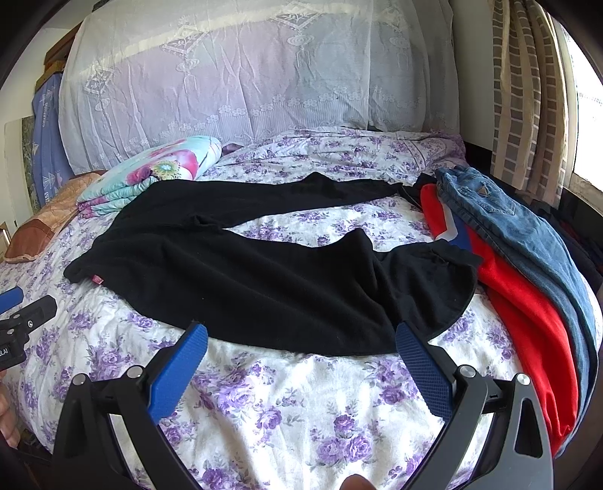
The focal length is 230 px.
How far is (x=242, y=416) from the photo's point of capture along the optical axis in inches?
5.85

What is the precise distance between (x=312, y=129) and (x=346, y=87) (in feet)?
0.71

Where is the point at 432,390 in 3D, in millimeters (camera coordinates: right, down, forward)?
(49, 51, 67)

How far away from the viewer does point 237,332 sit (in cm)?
22.4

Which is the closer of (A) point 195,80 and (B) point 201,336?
(B) point 201,336

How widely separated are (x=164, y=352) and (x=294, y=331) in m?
0.16

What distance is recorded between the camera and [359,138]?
75.0cm

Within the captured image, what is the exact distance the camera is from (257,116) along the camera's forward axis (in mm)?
778

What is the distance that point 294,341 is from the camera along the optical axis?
0.21 m

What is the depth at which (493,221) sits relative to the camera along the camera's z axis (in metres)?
0.30

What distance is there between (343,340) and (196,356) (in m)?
0.15

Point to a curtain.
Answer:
[528,94]

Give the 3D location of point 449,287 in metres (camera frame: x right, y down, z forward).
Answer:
(0.203, 0.043, 0.276)

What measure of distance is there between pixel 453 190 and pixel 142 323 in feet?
1.94

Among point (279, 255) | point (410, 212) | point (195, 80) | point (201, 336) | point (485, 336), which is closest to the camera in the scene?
point (201, 336)

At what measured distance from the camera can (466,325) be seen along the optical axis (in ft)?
0.72

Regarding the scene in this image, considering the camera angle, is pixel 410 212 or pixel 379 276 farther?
pixel 410 212

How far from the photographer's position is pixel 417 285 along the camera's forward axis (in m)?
0.27
